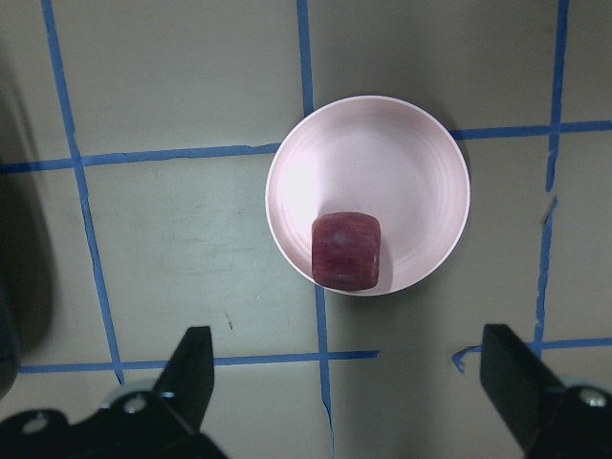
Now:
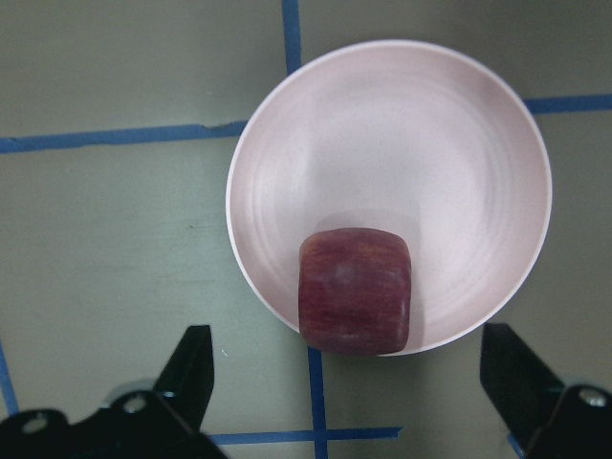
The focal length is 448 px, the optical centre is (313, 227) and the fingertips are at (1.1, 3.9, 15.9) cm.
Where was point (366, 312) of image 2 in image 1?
[352, 259]
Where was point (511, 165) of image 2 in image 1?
[446, 173]
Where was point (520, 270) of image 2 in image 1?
[452, 238]
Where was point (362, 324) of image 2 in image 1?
[350, 267]
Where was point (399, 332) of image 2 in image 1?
[372, 272]
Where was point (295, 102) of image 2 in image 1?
[309, 132]
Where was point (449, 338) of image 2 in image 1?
[409, 283]
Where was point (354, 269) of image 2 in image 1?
[345, 235]
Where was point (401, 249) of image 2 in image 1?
[374, 224]
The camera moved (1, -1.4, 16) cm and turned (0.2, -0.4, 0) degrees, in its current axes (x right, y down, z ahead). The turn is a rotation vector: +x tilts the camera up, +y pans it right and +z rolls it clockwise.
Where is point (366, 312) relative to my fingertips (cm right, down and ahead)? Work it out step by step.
Match in image 1: (352, 259)
Lens distortion: small
Without the rotation = (352, 259) rotated by (-0.2, 0.4, 0) degrees = (355, 261)
Shift in y = 261 - 312 = -51 px
Pixels from centre = 261 - 227 = 34 px
Depth = (focal length · move down - pixels from centre · move ahead) / shift = (448 · (-1.4) - 34 · 16) / (-51) = (-627.2 - 544) / (-51) = -1171.2 / (-51) = 23.0 cm
Right of the camera = (x - centre x) · depth / focal length = (366 - 313) · 23.0 / 448 = 2.7 cm
Down from the camera = (y - centre y) · depth / focal length = (312 - 227) · 23.0 / 448 = 4.4 cm
Offset = (right, down, depth) - fingertips = (2.7, 4.4, 23.0) - (1.1, 3.9, 15.9) = (1.6, 0.5, 7.1) cm
Between the fingers? no
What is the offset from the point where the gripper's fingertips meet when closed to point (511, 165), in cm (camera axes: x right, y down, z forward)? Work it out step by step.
Match in image 1: (446, 173)
Lens distortion: small
Without the rotation = (446, 173) rotated by (-0.2, 0.4, 0) degrees = (449, 174)
Shift in x = 449 - 511 = -62 px
Pixels from centre = 449 - 313 = 136 px
Depth = (focal length · move right - pixels from centre · move ahead) / shift = (448 · 1 - 136 · 16) / (-62) = (448 - 2176) / (-62) = -1728 / (-62) = 27.9 cm
Right of the camera = (x - centre x) · depth / focal length = (511 - 313) · 27.9 / 448 = 12.3 cm
Down from the camera = (y - centre y) · depth / focal length = (165 - 227) · 27.9 / 448 = -3.9 cm
Offset = (right, down, depth) - fingertips = (12.3, -3.9, 27.9) - (1.1, 3.9, 15.9) = (11.2, -7.8, 12.0) cm
Between the fingers? no
